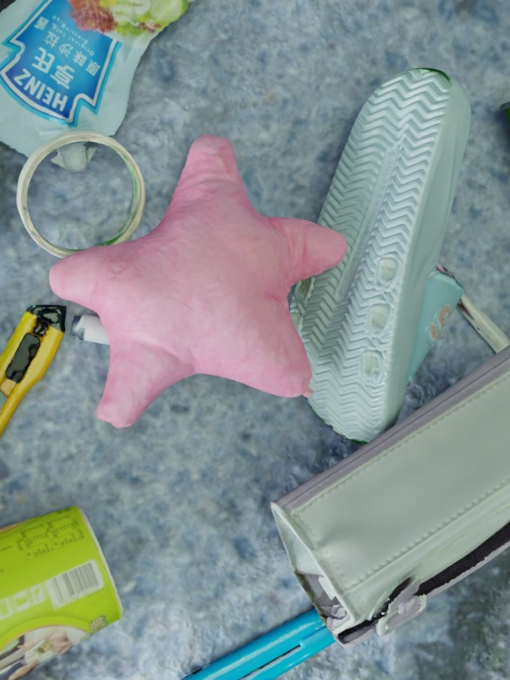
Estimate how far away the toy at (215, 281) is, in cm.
56.1
